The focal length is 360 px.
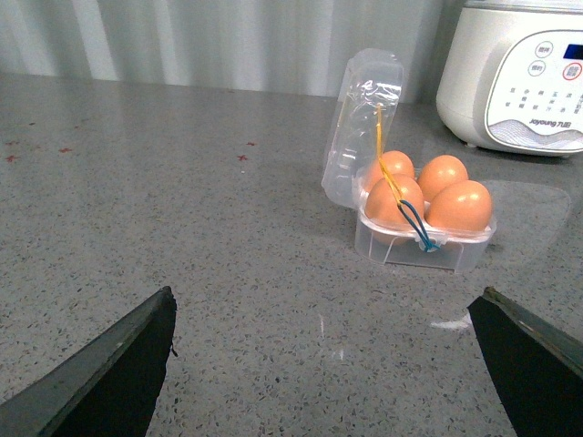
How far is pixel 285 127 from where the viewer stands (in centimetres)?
54.1

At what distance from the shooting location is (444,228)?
25.4cm

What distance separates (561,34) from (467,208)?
0.29 m

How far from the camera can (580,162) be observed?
47.8 cm

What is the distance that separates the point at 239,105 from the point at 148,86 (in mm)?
213

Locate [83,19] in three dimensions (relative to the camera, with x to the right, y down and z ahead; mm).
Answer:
(-397, -391, 688)

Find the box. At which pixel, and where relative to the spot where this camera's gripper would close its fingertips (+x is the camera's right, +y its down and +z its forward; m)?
[428,255], offset (0.091, 0.002, 0.161)

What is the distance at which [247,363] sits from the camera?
0.19 m

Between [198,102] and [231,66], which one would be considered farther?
[231,66]

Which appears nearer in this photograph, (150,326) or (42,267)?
(150,326)

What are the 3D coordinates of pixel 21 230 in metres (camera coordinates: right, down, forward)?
(-0.213, 0.006, 0.285)

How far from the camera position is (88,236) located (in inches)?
11.14

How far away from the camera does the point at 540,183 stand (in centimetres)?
41.7

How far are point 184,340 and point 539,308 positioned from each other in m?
0.23

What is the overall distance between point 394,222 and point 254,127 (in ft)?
1.09

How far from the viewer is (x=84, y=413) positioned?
0.205ft

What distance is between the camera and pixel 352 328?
0.718 ft

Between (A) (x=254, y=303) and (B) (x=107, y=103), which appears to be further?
(B) (x=107, y=103)
